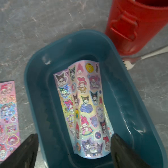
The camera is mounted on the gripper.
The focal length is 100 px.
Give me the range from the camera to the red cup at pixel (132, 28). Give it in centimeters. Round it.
14 cm
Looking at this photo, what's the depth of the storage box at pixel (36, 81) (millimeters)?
185 mm
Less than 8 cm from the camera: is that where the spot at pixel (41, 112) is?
No
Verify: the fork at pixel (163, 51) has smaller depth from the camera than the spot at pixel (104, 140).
No
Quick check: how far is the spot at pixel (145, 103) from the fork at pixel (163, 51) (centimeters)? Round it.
11 cm
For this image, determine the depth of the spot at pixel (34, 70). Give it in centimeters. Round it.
18 cm
